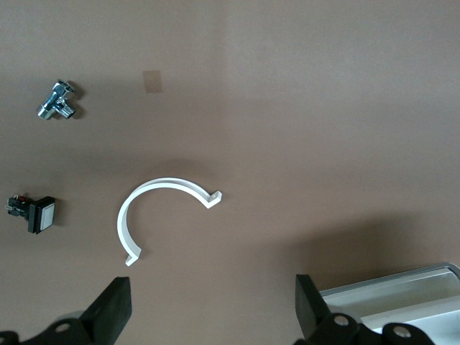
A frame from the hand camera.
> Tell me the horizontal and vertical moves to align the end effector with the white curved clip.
Needs 0.062 metres to the left and 0.022 metres up to point at the white curved clip.
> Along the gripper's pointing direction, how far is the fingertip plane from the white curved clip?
Approx. 0.270 metres.
